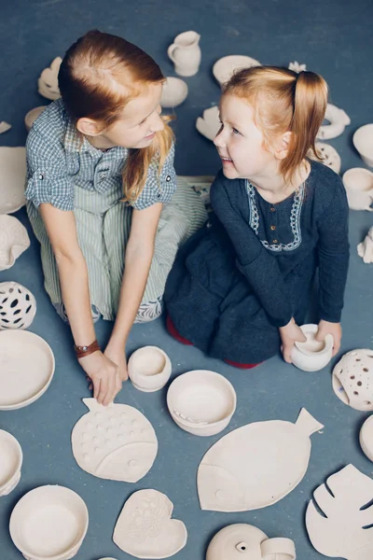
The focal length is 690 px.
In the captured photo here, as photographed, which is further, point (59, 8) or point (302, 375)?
point (59, 8)

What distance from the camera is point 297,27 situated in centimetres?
256

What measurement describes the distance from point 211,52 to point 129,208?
1.04m

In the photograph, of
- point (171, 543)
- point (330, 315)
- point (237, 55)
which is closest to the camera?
point (171, 543)

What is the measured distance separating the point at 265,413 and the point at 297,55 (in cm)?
142

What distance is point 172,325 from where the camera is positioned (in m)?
1.72

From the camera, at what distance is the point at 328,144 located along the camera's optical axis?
2170 millimetres

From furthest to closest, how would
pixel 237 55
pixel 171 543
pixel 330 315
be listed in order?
pixel 237 55 > pixel 330 315 > pixel 171 543

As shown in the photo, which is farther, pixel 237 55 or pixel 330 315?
pixel 237 55

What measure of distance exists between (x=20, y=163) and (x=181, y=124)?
522 mm

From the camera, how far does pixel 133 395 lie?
1625 millimetres

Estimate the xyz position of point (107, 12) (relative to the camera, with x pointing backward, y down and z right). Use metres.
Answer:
(-2.57, -1.00, -0.29)

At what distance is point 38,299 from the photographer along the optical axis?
180cm

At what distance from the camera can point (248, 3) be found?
104 inches

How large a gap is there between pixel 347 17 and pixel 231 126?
1.54 meters

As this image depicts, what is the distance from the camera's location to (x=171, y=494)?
1.47 meters

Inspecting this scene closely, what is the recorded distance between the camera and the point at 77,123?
130 centimetres

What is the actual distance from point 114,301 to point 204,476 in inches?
18.9

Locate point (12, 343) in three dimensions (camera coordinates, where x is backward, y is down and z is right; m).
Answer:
(-1.68, 0.15, -0.42)

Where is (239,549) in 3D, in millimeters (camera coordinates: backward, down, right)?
(-1334, 520, 102)

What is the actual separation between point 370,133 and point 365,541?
128 centimetres

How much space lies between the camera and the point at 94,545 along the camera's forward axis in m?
1.40

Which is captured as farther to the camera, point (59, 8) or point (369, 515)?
point (59, 8)
